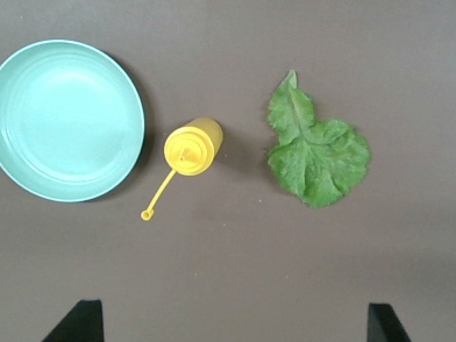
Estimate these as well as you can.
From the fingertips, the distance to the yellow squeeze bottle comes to 270 millimetres.
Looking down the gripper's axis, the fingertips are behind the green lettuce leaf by 400 millimetres.
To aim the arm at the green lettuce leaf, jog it 77 millimetres to the right and 8 millimetres up.
